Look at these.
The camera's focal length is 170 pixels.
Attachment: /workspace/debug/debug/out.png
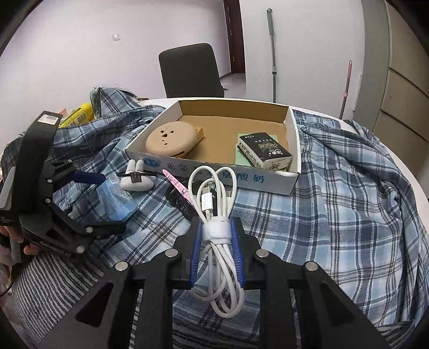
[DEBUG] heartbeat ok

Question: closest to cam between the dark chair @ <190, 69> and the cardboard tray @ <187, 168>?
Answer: The cardboard tray

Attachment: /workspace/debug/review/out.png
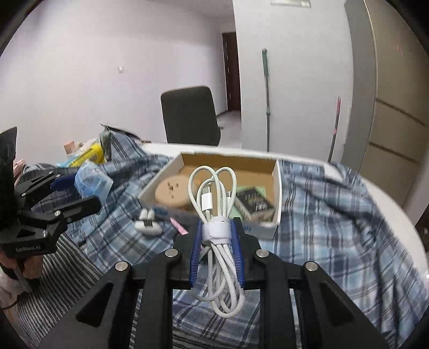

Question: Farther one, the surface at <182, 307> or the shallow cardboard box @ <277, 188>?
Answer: The shallow cardboard box @ <277, 188>

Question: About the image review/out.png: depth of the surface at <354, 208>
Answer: 21 cm

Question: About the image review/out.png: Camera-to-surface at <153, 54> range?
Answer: 165 cm

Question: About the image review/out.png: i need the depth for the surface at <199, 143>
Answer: 124 cm

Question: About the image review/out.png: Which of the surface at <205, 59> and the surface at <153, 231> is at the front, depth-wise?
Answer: The surface at <153, 231>

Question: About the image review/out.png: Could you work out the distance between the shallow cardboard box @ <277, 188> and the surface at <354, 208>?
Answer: 16 cm

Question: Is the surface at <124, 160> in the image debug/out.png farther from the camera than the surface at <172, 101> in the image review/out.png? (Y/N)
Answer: N

